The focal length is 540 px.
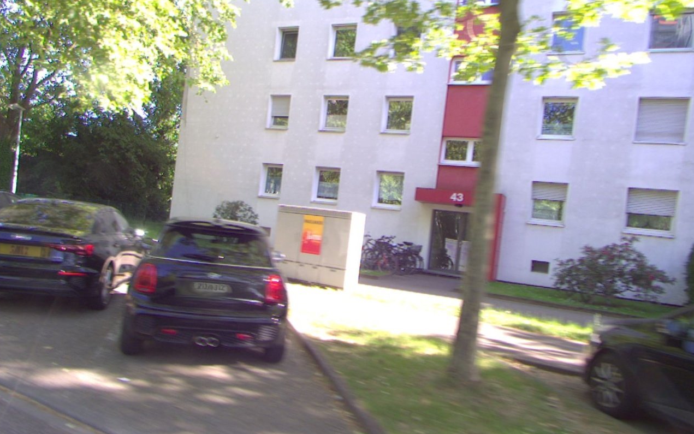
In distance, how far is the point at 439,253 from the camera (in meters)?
21.2

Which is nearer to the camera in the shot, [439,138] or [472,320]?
[472,320]

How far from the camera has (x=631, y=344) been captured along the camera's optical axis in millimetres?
5193

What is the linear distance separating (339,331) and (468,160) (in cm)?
1321

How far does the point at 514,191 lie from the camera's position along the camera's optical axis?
18.5 m

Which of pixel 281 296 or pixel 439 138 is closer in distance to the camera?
pixel 281 296

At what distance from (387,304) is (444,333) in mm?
2425

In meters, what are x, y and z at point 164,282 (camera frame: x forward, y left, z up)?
(5.11, 1.75, -0.61)

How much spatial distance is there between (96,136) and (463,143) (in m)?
28.8

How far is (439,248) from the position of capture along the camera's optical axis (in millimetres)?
21161

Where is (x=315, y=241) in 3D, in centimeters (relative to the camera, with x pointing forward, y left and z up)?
(1204, 71, -54)

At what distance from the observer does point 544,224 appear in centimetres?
1821

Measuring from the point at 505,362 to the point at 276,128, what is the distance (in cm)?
1764

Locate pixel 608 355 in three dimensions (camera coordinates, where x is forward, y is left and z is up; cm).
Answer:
(547, -266, -136)

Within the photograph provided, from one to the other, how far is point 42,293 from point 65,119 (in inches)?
1281

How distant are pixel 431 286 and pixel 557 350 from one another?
708 centimetres

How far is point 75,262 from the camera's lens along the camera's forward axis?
663 cm

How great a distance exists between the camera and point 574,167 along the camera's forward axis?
17811 millimetres

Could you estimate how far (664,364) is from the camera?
4798mm

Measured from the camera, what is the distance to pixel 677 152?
658 inches

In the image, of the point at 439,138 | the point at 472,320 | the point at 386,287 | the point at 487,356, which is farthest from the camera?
the point at 439,138

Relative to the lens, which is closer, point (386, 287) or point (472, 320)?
point (472, 320)

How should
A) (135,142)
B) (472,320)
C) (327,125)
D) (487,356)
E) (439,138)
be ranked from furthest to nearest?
(135,142) → (327,125) → (439,138) → (487,356) → (472,320)
